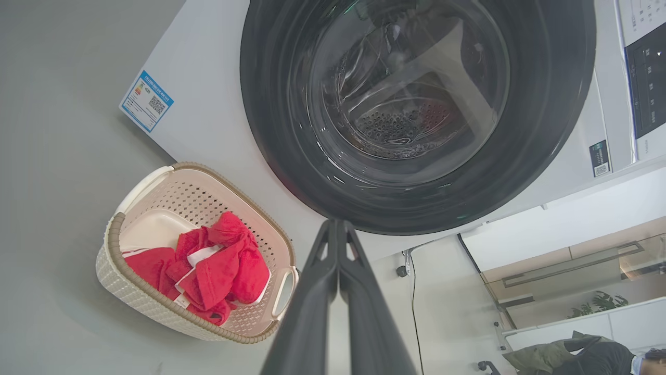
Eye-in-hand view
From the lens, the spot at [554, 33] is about 10 inches away.
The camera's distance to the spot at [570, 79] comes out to 11 inches.
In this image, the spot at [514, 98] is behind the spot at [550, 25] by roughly 3 inches.
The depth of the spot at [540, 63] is 11 inches.
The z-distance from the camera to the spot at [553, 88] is 11 inches.
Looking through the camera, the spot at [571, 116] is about 11 inches away.
